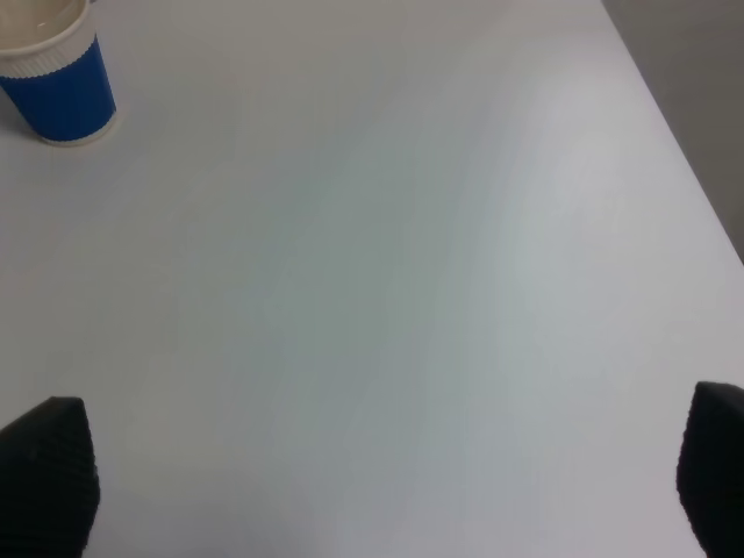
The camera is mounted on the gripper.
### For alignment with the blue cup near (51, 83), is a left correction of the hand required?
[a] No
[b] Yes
[b] Yes

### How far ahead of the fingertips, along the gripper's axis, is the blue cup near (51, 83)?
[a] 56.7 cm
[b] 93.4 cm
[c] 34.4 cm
[c] 34.4 cm

